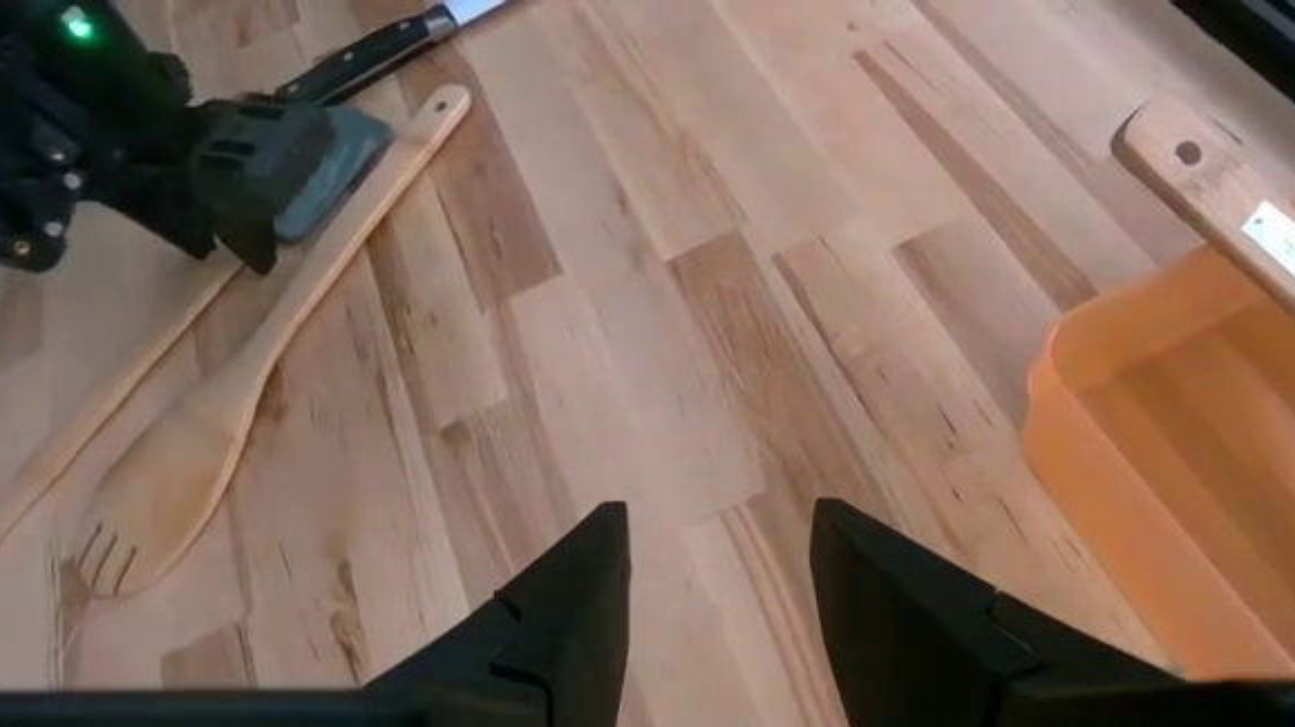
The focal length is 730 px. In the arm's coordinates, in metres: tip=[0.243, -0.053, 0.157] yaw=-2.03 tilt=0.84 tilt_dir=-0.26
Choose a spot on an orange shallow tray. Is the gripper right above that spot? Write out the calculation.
Orange shallow tray: at (1197, 403)
Spot straight below the gripper: (796, 657)
Offset right in the picture ≈ 0.156 m
Offset up in the picture ≈ 0.086 m
Picture right, in the arm's axes = (cos(yaw), sin(yaw)) = (cos(-2.03), sin(-2.03)) = (-0.443, -0.896)
Picture up, in the arm's axes = (-sin(yaw), cos(yaw)) = (0.896, -0.443)
Move = offset right · picture right + offset up · picture up = 0.156 · (-0.443, -0.896) + 0.086 · (0.896, -0.443) = (0.008, -0.178) m
New position = tip + move = (0.243, -0.053) + (0.008, -0.178) = (0.251, -0.231) m
Distance to move = √(0.008² + (-0.178)²) = 0.178 m
Lined up (within 0.02 m)? 0.178 ≥ 0.02, so no
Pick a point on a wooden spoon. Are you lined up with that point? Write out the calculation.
Wooden spoon: at (168, 479)
Spot straight below the gripper: (796, 657)
Offset right in the picture ≈ -0.272 m
Offset up in the picture ≈ 0.080 m
Picture right, in the arm's axes = (cos(yaw), sin(yaw)) = (cos(-2.03), sin(-2.03)) = (-0.443, -0.896)
Picture up, in the arm's axes = (-sin(yaw), cos(yaw)) = (0.896, -0.443)
Move = offset right · picture right + offset up · picture up = -0.272 · (-0.443, -0.896) + 0.080 · (0.896, -0.443) = (0.192, 0.208) m
New position = tip + move = (0.243, -0.053) + (0.192, 0.208) = (0.435, 0.155) m
Distance to move = √(0.192² + 0.208²) = 0.283 m
Lined up (within 0.02 m)? 0.283 ≥ 0.02, so no
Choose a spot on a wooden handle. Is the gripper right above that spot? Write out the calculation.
Wooden handle: at (1177, 148)
Spot straight below the gripper: (796, 657)
Offset right in the picture ≈ 0.129 m
Offset up in the picture ≈ 0.133 m
Picture right, in the arm's axes = (cos(yaw), sin(yaw)) = (cos(-2.03), sin(-2.03)) = (-0.443, -0.896)
Picture up, in the arm's axes = (-sin(yaw), cos(yaw)) = (0.896, -0.443)
Move = offset right · picture right + offset up · picture up = 0.129 · (-0.443, -0.896) + 0.133 · (0.896, -0.443) = (0.062, -0.175) m
New position = tip + move = (0.243, -0.053) + (0.062, -0.175) = (0.305, -0.228) m
Distance to move = √(0.062² + (-0.175)²) = 0.186 m
Lined up (within 0.02 m)? 0.186 ≥ 0.02, so no
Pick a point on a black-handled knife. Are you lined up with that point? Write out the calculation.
Black-handled knife: at (367, 59)
Spot straight below the gripper: (796, 657)
Offset right in the picture ≈ -0.217 m
Offset up in the picture ≈ 0.330 m
Picture right, in the arm's axes = (cos(yaw), sin(yaw)) = (cos(-2.03), sin(-2.03)) = (-0.443, -0.896)
Picture up, in the arm's axes = (-sin(yaw), cos(yaw)) = (0.896, -0.443)
Move = offset right · picture right + offset up · picture up = -0.217 · (-0.443, -0.896) + 0.330 · (0.896, -0.443) = (0.392, 0.048) m
New position = tip + move = (0.243, -0.053) + (0.392, 0.048) = (0.635, -0.005) m
Distance to move = √(0.392² + 0.048²) = 0.395 m
Lined up (within 0.02 m)? 0.395 ≥ 0.02, so no
